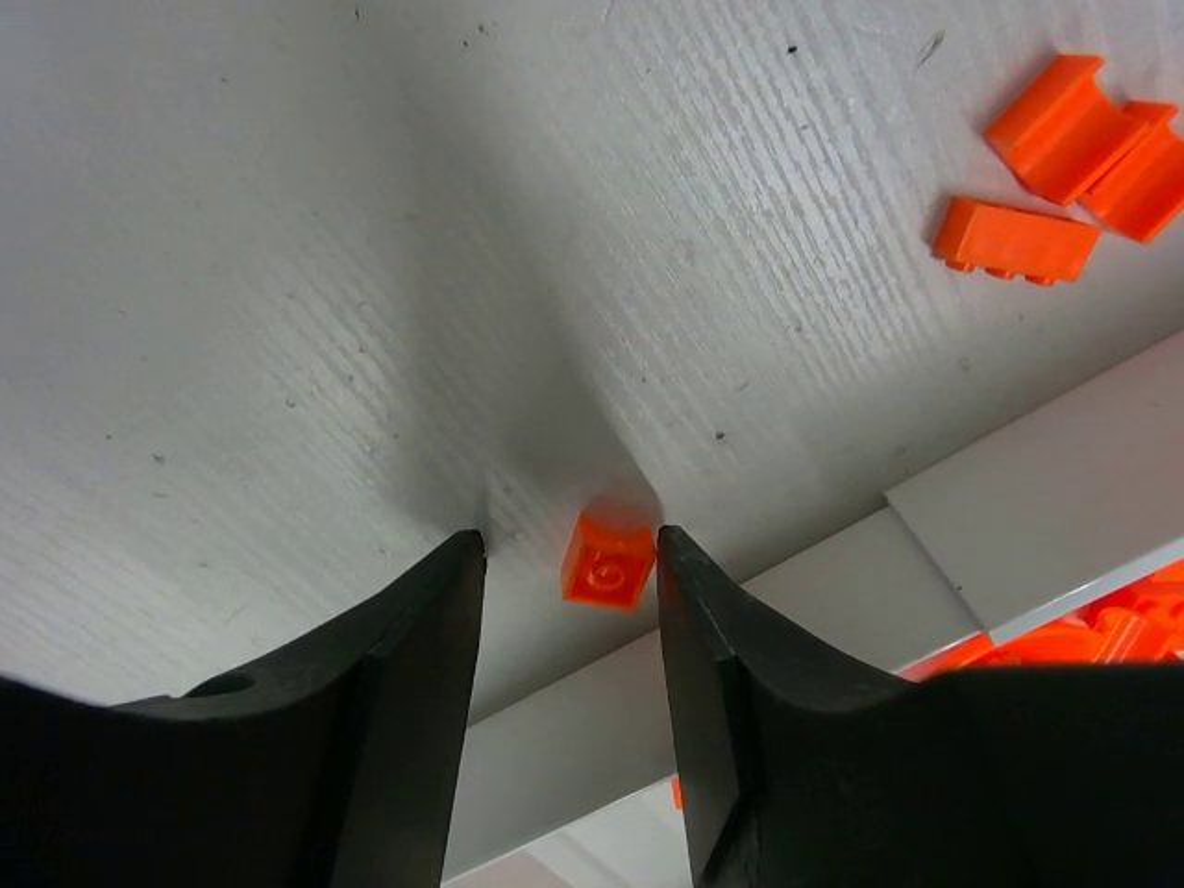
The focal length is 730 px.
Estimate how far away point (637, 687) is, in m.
0.160
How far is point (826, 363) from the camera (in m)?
0.139
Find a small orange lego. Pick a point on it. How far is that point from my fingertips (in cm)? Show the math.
Where the fingertips would meet: at (570, 544), depth ≈ 14.9 cm
Small orange lego: at (611, 550), depth ≈ 15.0 cm
Forward = object depth - fingertip depth = 15.0 - 14.9 = 0.1 cm
Right of the fingertips ≈ 0.8 cm
Down from the fingertips ≈ 0.1 cm
Distance = √(forward² + right² + down²) = √(0.1² + 0.8² + 0.1²) = 0.8 cm
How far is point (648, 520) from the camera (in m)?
0.154
